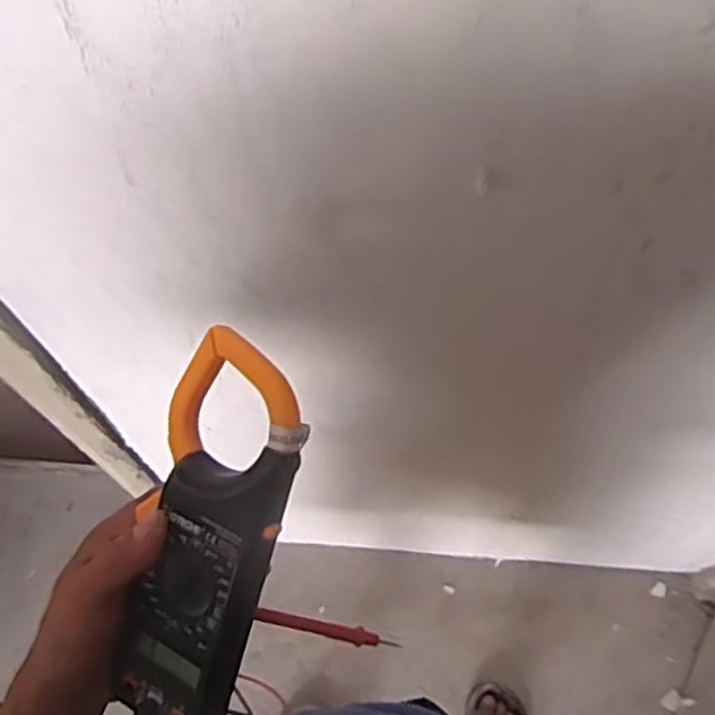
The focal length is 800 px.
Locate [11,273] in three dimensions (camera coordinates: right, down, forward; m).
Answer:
(-0.267, -0.065, 0.614)

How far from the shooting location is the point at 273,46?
0.38 meters

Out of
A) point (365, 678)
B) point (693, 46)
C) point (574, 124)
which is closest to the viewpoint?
point (693, 46)

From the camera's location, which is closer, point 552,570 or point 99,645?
point 99,645

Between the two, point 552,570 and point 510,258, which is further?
point 552,570

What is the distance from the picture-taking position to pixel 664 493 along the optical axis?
3.539 ft

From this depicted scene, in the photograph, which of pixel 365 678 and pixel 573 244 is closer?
pixel 573 244

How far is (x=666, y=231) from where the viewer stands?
520mm

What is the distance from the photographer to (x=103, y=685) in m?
0.47

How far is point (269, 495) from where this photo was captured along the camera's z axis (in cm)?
41.7

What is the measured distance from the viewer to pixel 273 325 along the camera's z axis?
0.66m

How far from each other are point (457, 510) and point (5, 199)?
813 mm

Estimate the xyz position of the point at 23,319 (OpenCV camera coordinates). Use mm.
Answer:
(-284, -32, 676)

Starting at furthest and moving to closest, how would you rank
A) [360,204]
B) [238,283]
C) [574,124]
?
[238,283]
[360,204]
[574,124]

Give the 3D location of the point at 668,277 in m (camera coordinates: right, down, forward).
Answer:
(0.219, -0.056, 0.573)

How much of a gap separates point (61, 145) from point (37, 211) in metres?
0.09

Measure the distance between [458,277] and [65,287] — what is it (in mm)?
308

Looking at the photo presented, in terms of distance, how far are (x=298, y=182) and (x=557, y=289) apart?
0.22m

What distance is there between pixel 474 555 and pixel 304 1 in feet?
4.36

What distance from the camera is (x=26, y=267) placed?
607 mm

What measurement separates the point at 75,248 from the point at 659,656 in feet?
4.45

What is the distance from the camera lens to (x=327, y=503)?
4.128 feet

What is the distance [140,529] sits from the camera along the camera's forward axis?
0.43 m
